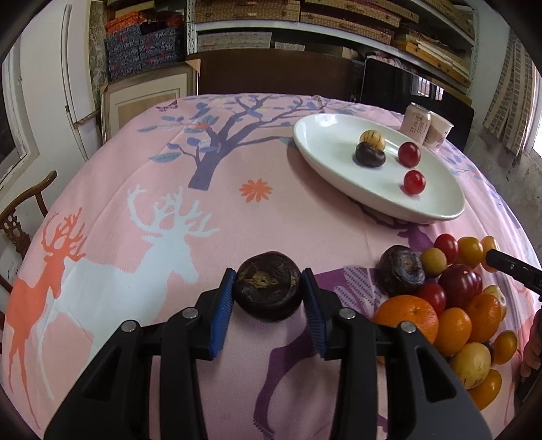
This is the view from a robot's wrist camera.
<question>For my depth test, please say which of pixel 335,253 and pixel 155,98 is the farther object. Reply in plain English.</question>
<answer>Measured from the camera, the farther of pixel 335,253 and pixel 155,98 is pixel 155,98.</answer>
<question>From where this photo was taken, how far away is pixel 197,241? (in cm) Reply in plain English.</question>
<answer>From the viewpoint of this photo, pixel 197,241 is 16.2 cm away.</answer>
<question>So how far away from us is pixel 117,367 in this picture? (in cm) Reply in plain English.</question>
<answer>The estimated depth of pixel 117,367 from the camera is 4.2 cm.</answer>
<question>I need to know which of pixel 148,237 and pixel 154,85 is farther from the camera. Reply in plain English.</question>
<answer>Between pixel 148,237 and pixel 154,85, the greater distance from the camera belongs to pixel 154,85.</answer>
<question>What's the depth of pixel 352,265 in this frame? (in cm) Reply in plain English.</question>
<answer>The distance between the lens and pixel 352,265 is 15.3 cm.</answer>
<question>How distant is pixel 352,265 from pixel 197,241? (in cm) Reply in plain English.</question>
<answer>The direct distance between pixel 197,241 and pixel 352,265 works out to 12.5 cm.</answer>
